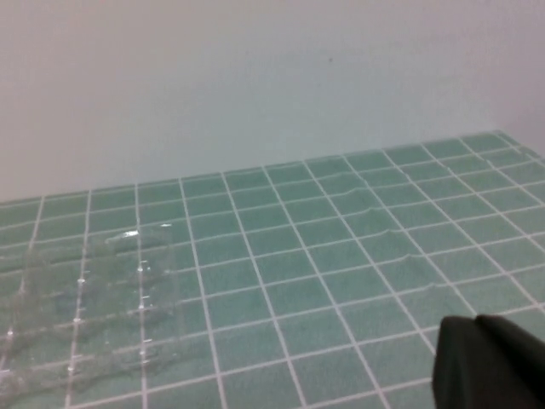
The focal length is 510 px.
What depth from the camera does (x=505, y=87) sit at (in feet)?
2.16

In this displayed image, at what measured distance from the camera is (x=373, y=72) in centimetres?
59.9

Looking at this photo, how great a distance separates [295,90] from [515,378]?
52.7 cm

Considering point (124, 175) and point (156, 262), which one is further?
point (124, 175)

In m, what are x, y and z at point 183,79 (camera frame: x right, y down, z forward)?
(-0.092, -0.144, 0.547)

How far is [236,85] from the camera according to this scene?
1.854 feet

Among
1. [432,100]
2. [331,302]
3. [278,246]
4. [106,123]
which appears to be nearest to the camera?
[331,302]

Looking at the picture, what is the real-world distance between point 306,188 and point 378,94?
14.8cm

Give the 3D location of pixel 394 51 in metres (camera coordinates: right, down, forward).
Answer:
(0.141, -0.187, 0.591)

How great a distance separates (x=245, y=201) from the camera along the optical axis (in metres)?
0.56

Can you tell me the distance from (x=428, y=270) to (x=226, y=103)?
0.28m

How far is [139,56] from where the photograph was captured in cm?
52.3

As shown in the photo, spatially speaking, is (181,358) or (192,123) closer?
(181,358)

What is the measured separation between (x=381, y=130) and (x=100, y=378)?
1.449ft

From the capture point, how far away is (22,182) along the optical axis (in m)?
0.56

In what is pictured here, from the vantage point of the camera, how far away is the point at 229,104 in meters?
0.58

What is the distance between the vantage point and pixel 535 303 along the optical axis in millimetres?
422

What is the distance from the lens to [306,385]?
0.35 m

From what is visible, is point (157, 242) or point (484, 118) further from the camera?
point (484, 118)

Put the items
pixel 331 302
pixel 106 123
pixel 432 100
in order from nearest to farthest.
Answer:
pixel 331 302
pixel 106 123
pixel 432 100

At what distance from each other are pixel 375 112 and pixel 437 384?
0.55 metres

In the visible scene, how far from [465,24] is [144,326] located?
482 millimetres

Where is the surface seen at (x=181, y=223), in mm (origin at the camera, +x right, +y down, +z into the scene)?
(-91, 8, 525)
